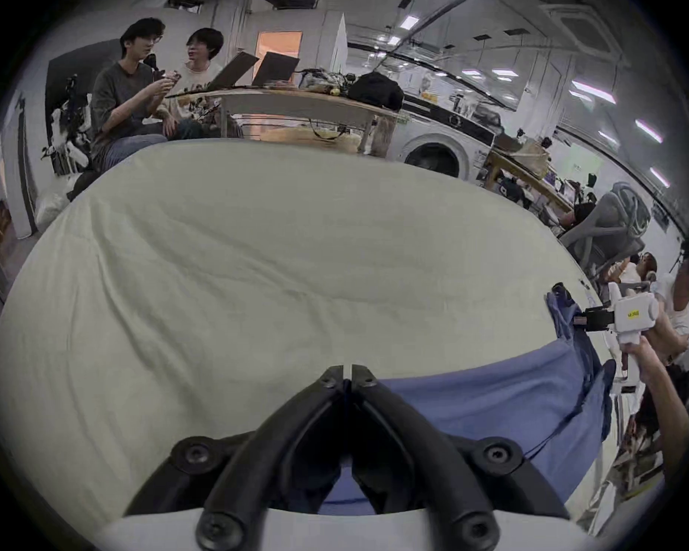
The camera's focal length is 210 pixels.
What's the z-distance of the point at <307, 238> from the camera?
=> 28.7 cm
So how far away from us is the point at <507, 325> in this picture?
=> 25.3 cm
What's the depth of the point at <242, 213> in this frame?
=> 29.8 cm
From where the camera stands, is the point at <470, 120> or the point at <259, 240> closer?
=> the point at <259, 240>
How far back from the point at <390, 396> is the point at <521, 286> along the optical axis?
=> 25.2 cm
Next, the distance between the point at <390, 396> and the point at <307, 238>.
=> 24.3 cm
What is the Euclidean distance between the point at <259, 240> and the point at <507, 325>?
=> 37.9 cm
